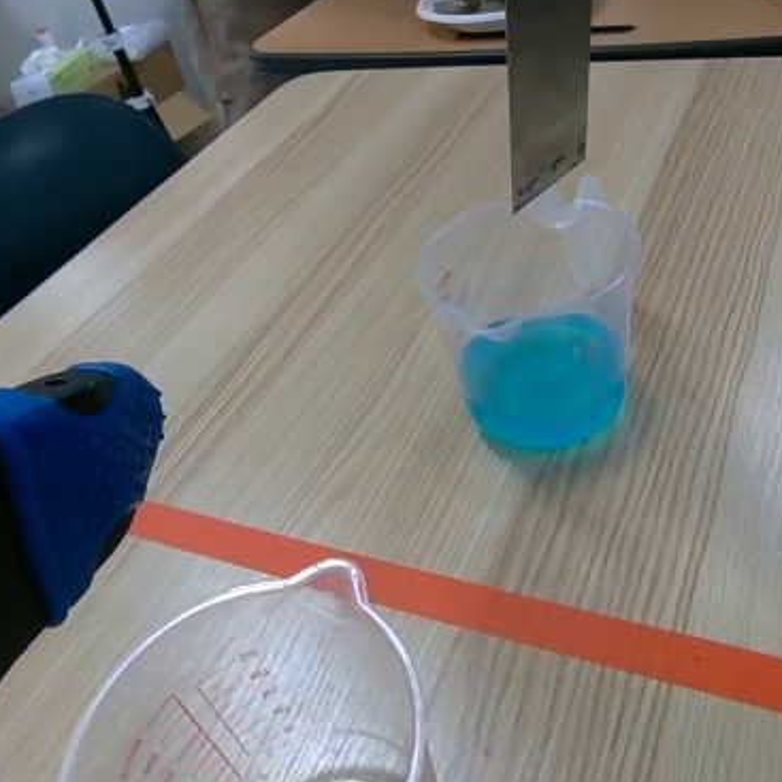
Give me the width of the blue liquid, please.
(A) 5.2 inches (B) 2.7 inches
B
